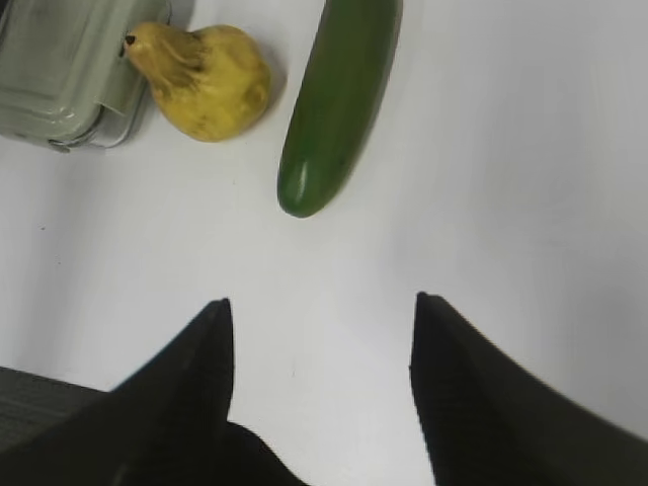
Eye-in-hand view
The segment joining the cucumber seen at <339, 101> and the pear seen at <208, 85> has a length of 7.7 cm.
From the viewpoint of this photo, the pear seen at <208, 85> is 29.0 cm away.
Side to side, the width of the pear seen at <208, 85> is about 7.0 cm.
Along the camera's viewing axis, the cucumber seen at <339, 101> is 29.2 cm out.
